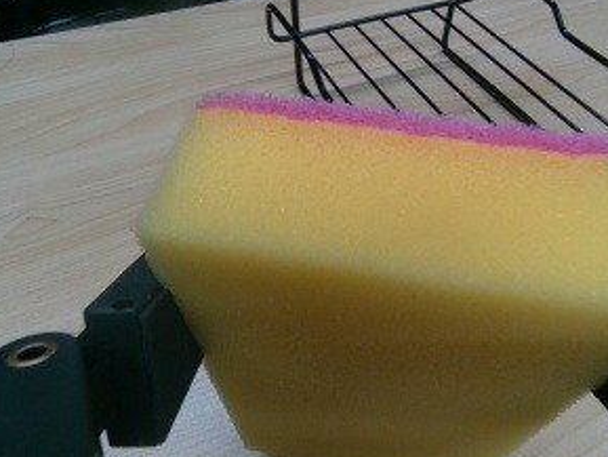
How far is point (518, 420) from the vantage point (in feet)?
0.236

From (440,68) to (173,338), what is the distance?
0.901 ft

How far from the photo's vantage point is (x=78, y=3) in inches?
65.03

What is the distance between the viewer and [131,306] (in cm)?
6.5

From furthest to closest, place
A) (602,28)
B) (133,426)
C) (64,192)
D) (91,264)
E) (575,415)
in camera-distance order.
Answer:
(602,28)
(64,192)
(91,264)
(575,415)
(133,426)

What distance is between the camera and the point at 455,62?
11.57 inches

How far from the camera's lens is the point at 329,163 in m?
0.055

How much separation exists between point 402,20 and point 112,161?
225 mm

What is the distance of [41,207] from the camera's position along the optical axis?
227mm

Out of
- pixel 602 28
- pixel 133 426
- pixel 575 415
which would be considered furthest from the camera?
pixel 602 28

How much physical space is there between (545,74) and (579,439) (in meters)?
0.214

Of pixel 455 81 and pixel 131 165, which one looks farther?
pixel 455 81

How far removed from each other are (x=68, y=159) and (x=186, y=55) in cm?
10.8

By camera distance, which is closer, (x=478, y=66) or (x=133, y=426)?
(x=133, y=426)

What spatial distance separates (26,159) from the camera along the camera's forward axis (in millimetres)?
249

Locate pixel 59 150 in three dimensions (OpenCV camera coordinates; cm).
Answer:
(-13.0, -4.2, 25.2)

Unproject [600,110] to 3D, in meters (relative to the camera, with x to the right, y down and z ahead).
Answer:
(0.178, -0.071, 0.261)

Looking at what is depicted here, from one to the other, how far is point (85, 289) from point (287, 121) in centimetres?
17.0

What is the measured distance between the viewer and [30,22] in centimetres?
150.8

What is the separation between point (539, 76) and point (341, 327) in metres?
0.290

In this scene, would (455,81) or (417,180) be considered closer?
(417,180)

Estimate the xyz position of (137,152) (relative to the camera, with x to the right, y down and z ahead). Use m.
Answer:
(-0.088, -0.040, 0.249)

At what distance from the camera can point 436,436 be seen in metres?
0.085
